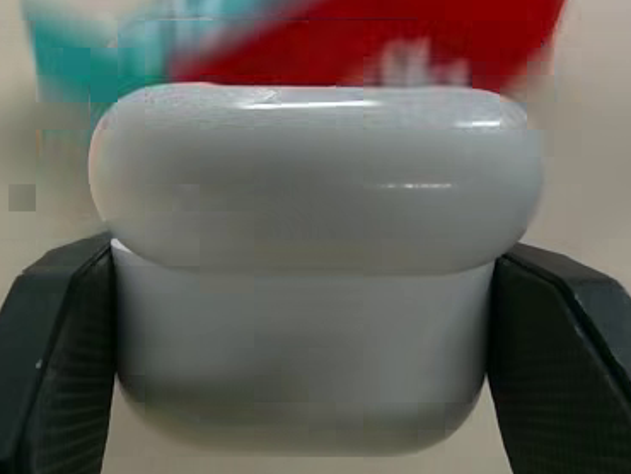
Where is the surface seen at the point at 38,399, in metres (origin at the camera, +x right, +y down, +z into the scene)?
(-0.026, 0.015, 0.061)

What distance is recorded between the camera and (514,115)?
0.083 meters

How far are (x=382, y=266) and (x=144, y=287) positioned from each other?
0.099ft

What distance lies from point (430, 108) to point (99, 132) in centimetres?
4.0

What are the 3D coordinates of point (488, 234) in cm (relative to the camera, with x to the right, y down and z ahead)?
(2.0, 0.0, 8.2)

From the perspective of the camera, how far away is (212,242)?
0.080 m

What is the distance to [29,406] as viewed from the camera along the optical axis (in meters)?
0.059

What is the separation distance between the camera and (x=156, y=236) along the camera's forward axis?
8.0 cm

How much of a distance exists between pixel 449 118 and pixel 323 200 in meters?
0.018

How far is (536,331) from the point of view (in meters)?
0.082

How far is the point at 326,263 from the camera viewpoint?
0.081 metres

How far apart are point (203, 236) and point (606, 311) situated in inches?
1.77

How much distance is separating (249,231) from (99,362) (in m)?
0.025

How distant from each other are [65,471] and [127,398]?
25 mm

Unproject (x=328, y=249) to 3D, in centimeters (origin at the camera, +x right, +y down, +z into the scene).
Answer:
(0.1, 0.1, 8.0)

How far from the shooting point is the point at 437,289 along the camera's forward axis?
0.281 feet

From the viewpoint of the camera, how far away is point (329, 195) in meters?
0.078

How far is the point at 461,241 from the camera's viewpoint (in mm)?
81
